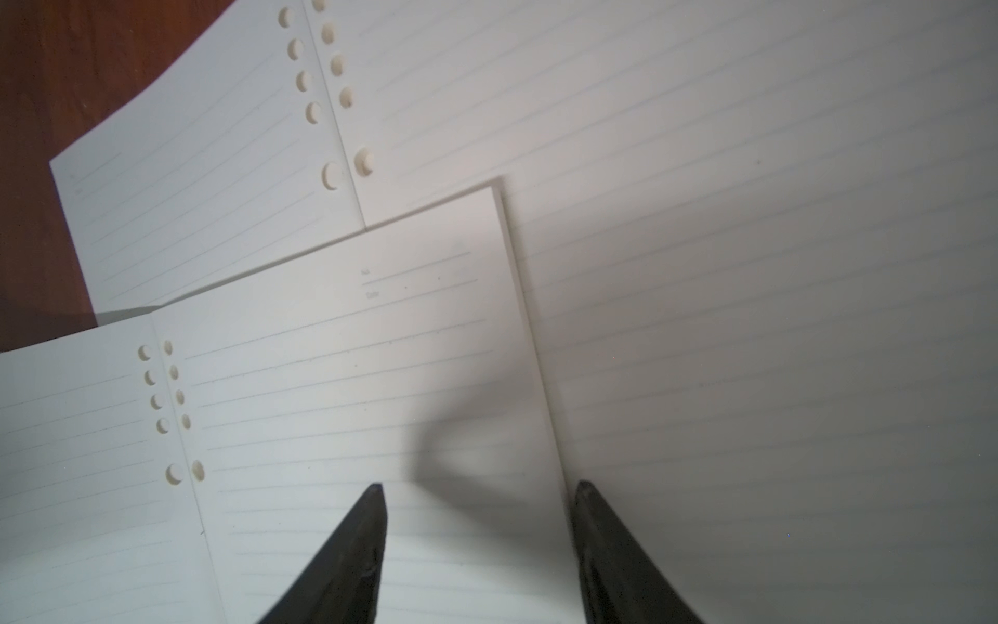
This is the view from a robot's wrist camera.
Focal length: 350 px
[INFO] L/R offset from the fingertips to the page at 351,378: 45mm to the left.
[INFO] the page at 351,378 forward separation from the gripper tips along the gripper's axis: 29mm.
